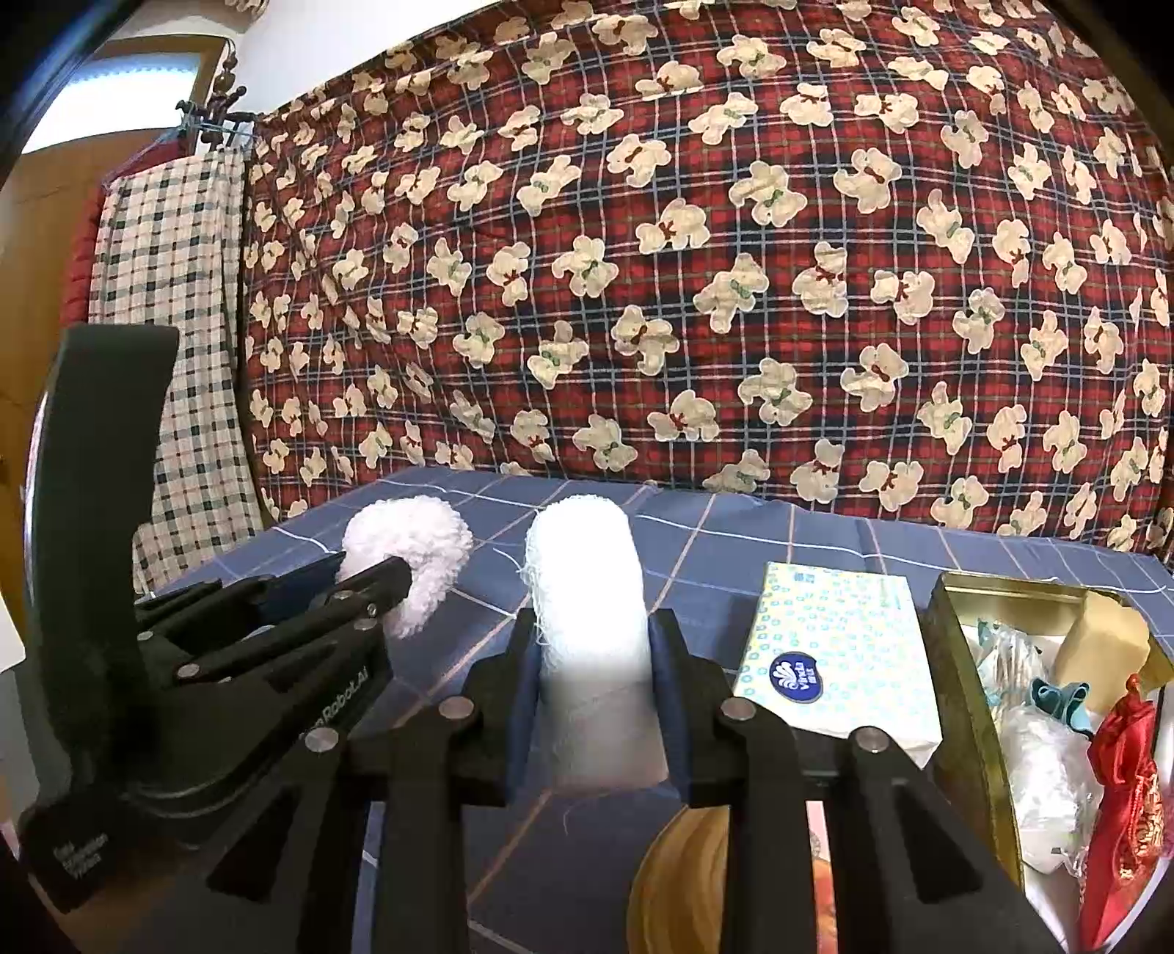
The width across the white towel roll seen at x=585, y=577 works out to 0.026 metres.
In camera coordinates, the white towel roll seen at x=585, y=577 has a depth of 0.113 metres.
